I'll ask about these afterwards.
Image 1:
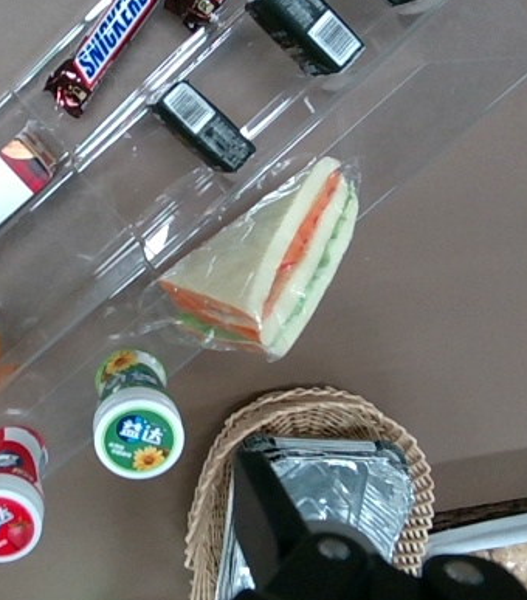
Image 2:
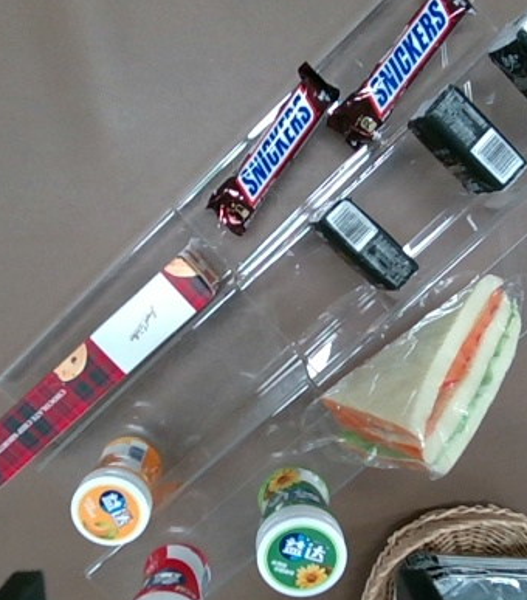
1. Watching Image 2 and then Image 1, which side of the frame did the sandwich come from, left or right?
Right
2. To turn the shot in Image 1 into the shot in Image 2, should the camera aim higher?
Yes
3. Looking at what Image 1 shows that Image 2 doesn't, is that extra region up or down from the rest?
Down
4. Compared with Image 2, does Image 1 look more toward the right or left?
Right
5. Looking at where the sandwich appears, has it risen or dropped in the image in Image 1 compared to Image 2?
Risen
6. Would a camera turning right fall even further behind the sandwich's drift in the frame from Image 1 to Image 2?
No
